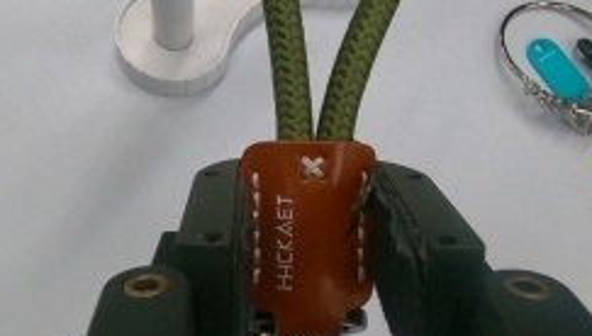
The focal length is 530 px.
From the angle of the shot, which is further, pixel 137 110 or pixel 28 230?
pixel 137 110

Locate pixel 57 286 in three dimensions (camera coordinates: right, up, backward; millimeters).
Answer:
(-108, -53, -231)

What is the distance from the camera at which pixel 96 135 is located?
0.851 ft

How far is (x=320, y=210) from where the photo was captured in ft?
0.324

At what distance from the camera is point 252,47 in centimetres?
29.5

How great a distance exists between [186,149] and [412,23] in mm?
156

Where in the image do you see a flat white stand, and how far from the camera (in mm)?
(179, 37), 263 mm

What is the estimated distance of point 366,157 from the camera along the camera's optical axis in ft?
0.336

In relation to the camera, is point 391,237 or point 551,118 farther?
point 551,118

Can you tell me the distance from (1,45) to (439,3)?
24.7cm

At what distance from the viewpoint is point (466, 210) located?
0.940ft

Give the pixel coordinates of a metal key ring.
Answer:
(573,49)

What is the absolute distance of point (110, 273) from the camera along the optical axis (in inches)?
9.35

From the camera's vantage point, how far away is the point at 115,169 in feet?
0.837

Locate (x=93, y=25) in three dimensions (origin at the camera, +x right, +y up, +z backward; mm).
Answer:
(-106, 74, -280)

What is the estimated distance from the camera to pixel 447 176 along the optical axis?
0.291 m

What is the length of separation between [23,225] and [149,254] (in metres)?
0.059

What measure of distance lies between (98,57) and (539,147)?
24.8 centimetres

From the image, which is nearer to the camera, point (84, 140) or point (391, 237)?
point (391, 237)
